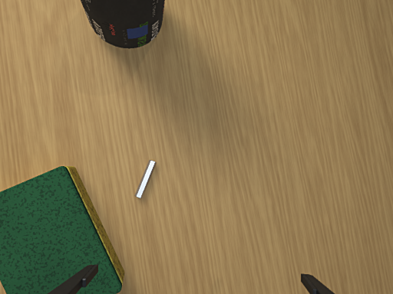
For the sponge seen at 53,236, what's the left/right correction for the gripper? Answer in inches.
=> 4.1 in left.
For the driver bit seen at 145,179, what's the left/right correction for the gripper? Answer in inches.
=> 1.9 in left.
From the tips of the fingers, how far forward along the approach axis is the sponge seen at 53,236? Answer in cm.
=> 3.9 cm.
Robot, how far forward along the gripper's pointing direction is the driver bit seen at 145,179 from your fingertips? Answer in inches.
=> 3.1 in.
